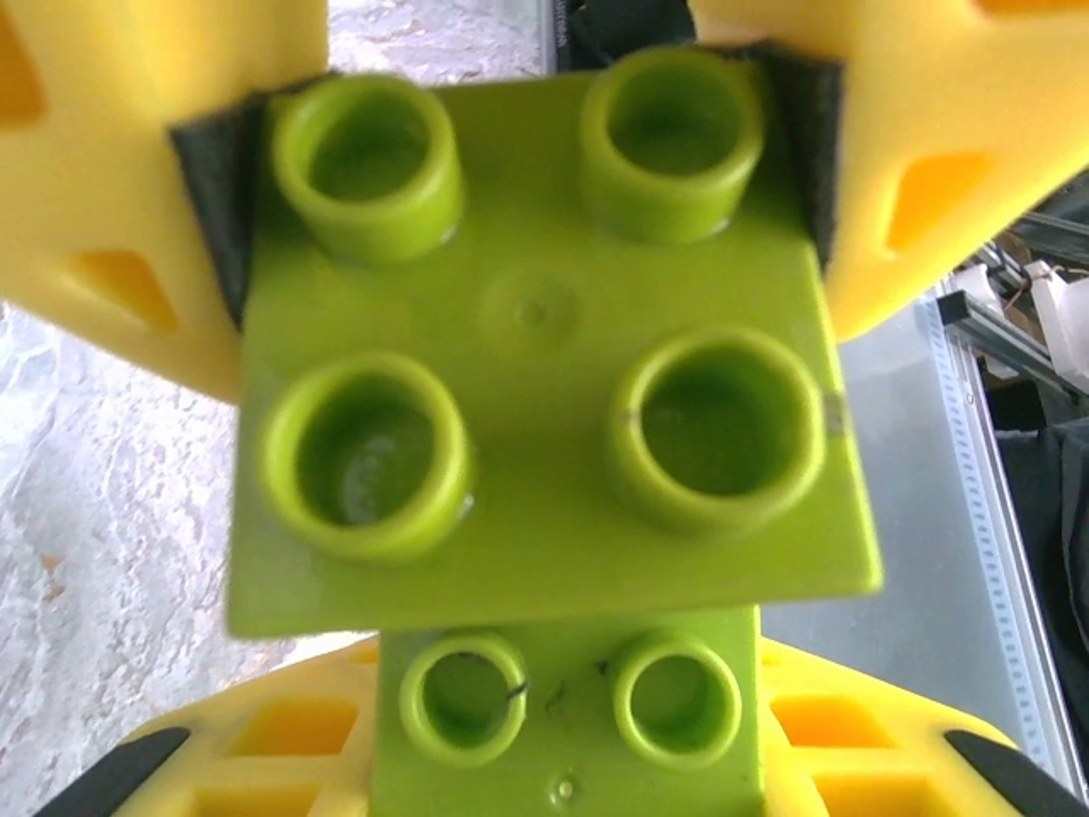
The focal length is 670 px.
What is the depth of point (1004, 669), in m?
0.54
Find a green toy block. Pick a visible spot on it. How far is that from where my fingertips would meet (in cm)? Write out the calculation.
Where the fingertips would meet: at (562, 660), depth ≈ 9.3 cm
Green toy block: at (541, 395), depth ≈ 3.8 cm
Forward = object depth − fingertip depth = 3.8 − 9.3 = -5.5 cm
Right of the fingertips ≈ -0.2 cm
Down from the fingertips ≈ -3.6 cm
Straight-line distance = √(forward² + right² + down²) = √((-5.5)² + (-0.2)² + (-3.6)²) = 6.6 cm
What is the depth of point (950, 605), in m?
0.51
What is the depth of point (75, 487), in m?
0.17
